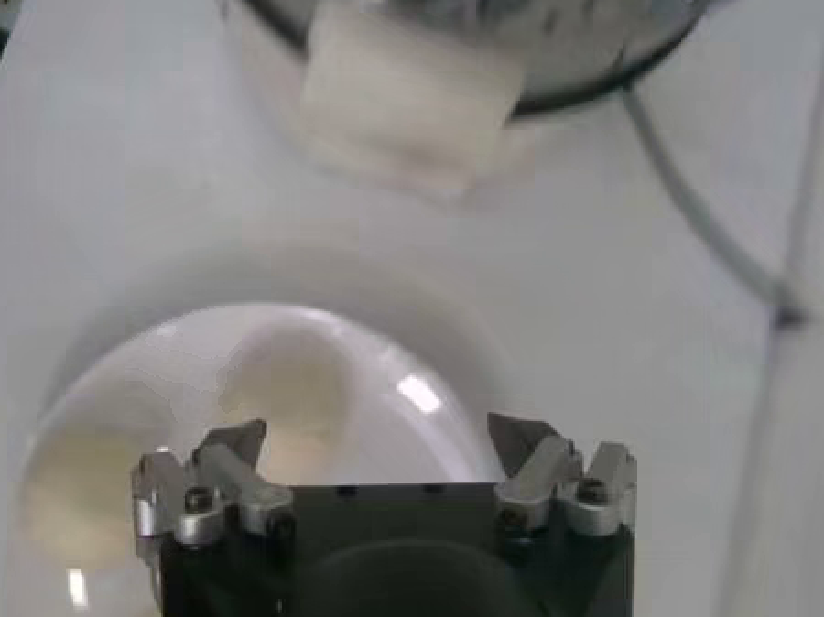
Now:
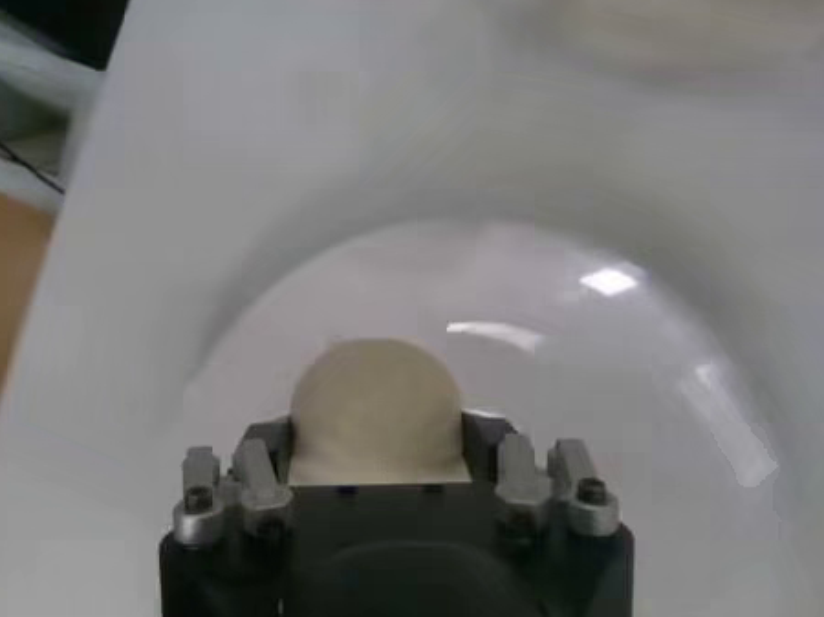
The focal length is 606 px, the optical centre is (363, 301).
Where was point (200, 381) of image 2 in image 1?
[30, 445]
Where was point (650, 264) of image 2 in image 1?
[410, 335]
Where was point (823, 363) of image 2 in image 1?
[540, 408]
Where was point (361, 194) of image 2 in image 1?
[177, 282]
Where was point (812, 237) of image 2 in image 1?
[529, 311]
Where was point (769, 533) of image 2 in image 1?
hidden
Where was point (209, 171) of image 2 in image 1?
[45, 262]
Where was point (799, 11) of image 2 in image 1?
[511, 145]
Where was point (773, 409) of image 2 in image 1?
hidden
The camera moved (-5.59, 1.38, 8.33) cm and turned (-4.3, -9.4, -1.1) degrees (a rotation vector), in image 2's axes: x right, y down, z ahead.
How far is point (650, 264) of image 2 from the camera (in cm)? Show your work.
Match in image 1: (410, 335)
Lens distortion: small
Corrected for the turn = (410, 335) rotated by (4.3, 9.4, 1.1) degrees = (512, 292)
Shift in x = 512 − 650 = -138 px
Pixels from centre = 512 − 363 = 149 px
Depth = (focal length × move right − pixels from centre × move ahead) ÷ shift = (606 × (-5.59) − 149 × 8.33) ÷ (-138) = (-3387.54 − 1241.17) ÷ (-138) = -4628.71 ÷ (-138) = 33.5 cm
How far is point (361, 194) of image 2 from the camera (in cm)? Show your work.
Match in image 1: (177, 282)
Lens distortion: small
Corrected for the turn = (177, 282) rotated by (4.3, 9.4, 1.1) degrees = (282, 235)
Shift in x = 282 − 361 = -79 px
Pixels from centre = 282 − 363 = -81 px
Depth = (focal length × move right − pixels from centre × move ahead) ÷ shift = (606 × (-5.59) − (-81) × 8.33) ÷ (-79) = (-3387.54 − (-674.73)) ÷ (-79) = -2712.81 ÷ (-79) = 34.3 cm
